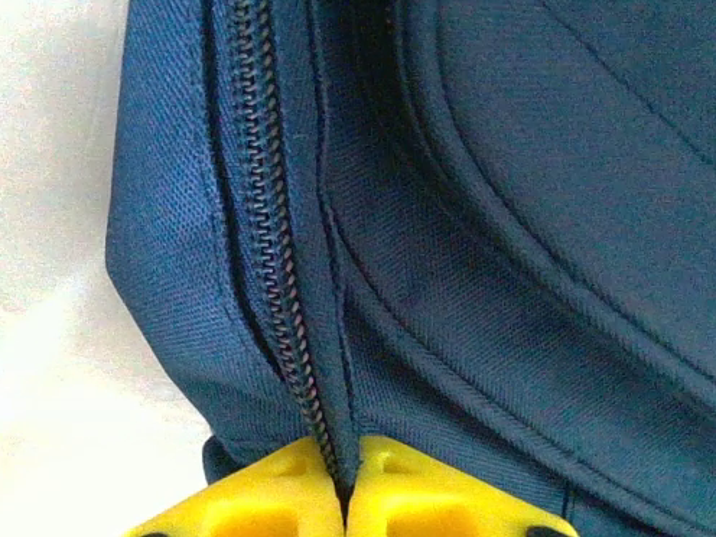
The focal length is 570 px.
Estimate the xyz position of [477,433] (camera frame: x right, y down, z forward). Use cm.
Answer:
(3.0, 4.2, 14.7)

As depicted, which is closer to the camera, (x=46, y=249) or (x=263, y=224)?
(x=263, y=224)

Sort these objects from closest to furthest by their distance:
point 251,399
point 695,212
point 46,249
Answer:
point 251,399 → point 46,249 → point 695,212

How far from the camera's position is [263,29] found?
0.235ft

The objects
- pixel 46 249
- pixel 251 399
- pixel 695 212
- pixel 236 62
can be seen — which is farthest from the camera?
pixel 695 212

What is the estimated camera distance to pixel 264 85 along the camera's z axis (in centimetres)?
7.3

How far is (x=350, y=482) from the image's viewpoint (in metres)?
0.076

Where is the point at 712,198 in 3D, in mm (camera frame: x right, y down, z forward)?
(100, -20, 162)

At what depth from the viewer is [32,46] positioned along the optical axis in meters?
0.114

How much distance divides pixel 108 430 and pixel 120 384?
0.044 feet

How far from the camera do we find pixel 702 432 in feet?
0.549

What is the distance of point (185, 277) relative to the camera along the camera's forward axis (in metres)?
0.088

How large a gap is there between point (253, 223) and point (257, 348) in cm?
2.2

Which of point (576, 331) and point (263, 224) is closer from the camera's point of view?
point (263, 224)

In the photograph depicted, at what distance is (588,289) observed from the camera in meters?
0.146

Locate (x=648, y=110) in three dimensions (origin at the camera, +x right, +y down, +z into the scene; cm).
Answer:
(7.7, -4.2, 15.1)

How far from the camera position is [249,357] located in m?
0.091

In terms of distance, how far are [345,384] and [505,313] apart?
0.235 ft

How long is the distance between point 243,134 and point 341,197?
2.01 inches

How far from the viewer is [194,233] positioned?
3.34 inches

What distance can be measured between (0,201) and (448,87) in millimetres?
101

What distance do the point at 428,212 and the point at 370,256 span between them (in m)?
0.019

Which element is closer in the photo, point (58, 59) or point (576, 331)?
point (58, 59)
